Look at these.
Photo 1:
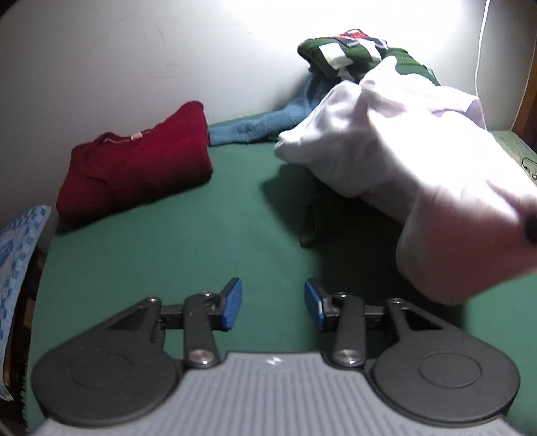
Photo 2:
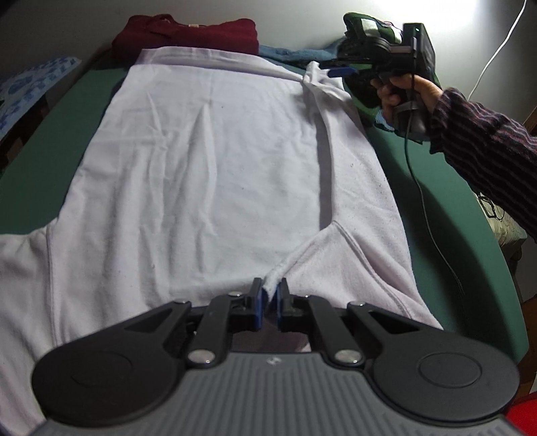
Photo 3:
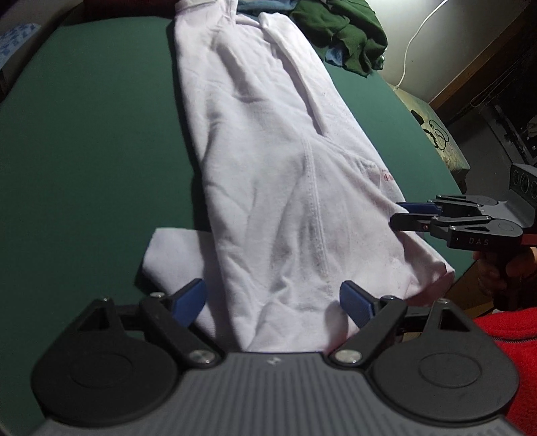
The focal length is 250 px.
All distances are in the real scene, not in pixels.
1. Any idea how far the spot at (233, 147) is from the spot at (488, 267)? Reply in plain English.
I'd say 29.7 centimeters.
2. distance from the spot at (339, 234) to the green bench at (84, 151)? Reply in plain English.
Best guess: 22.7 centimeters.
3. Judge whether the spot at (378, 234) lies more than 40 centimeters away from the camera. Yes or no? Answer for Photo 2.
no
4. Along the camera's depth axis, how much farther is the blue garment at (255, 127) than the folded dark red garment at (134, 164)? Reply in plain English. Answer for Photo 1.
9.9 centimeters, approximately.
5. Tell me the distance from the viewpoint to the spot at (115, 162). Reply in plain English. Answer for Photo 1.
32.8 centimeters, roughly.
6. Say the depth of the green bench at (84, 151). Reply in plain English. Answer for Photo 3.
Looks like 16.0 centimeters.
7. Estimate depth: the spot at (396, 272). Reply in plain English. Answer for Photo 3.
Estimated at 21.3 centimeters.
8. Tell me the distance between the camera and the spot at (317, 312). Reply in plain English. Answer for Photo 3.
Roughly 15.4 centimeters from the viewpoint.
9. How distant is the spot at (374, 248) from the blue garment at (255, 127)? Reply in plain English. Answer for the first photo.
Estimated: 28.8 centimeters.
